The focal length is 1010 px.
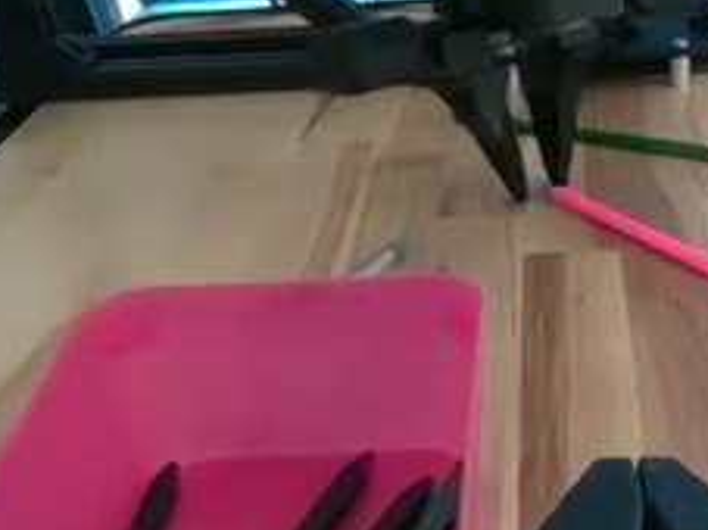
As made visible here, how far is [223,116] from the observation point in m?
0.664

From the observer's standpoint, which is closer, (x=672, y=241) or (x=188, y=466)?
(x=188, y=466)

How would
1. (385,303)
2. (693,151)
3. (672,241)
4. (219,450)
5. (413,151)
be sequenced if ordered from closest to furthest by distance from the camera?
(385,303)
(219,450)
(672,241)
(693,151)
(413,151)

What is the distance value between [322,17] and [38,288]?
26.3 cm

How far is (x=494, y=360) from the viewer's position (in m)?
0.399

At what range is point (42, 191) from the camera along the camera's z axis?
0.595m

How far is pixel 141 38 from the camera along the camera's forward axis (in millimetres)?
733

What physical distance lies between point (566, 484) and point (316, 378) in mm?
91

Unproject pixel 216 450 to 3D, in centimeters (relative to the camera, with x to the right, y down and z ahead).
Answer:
(-4.6, 6.5, 36.3)

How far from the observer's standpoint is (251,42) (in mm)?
713

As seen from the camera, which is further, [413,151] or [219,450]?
[413,151]

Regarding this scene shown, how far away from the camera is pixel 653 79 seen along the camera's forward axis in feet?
2.085

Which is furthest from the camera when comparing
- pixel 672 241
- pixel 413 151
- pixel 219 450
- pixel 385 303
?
pixel 413 151

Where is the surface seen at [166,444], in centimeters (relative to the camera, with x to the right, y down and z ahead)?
(-6.2, 6.2, 36.0)

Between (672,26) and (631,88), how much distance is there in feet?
0.178

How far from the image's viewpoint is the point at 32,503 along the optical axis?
0.294 meters

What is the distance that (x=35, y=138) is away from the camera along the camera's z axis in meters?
0.666

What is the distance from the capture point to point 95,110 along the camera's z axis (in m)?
0.694

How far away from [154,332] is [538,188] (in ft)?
0.807

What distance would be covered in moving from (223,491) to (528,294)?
0.160 meters

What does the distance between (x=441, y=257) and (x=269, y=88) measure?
0.262 meters

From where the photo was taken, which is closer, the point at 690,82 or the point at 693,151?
the point at 693,151

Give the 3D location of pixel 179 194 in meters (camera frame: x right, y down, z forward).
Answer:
(-0.089, -0.036, 0.570)
